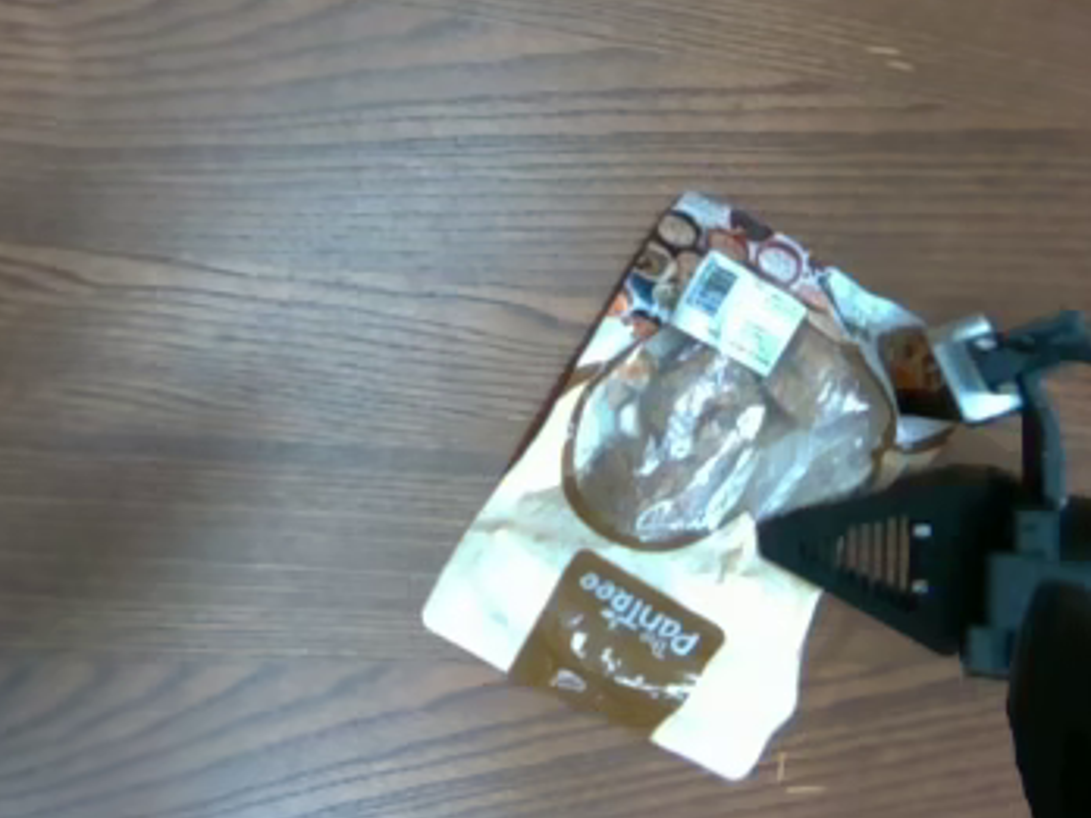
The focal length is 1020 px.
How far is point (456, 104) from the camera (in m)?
0.457
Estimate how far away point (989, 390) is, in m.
0.385
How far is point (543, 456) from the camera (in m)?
0.458
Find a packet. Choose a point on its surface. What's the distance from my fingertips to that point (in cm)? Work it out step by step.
Where the fingertips would meet: pixel (455, 634), depth ≈ 9.5 cm
Packet: pixel (719, 424), depth ≈ 48.3 cm
Forward = object depth − fingertip depth = 48.3 − 9.5 = 38.8 cm
Right of the fingertips ≈ 12.1 cm
Down from the fingertips ≈ 3.7 cm
Straight-line distance = √(forward² + right² + down²) = √(38.8² + 12.1² + 3.7²) = 40.8 cm
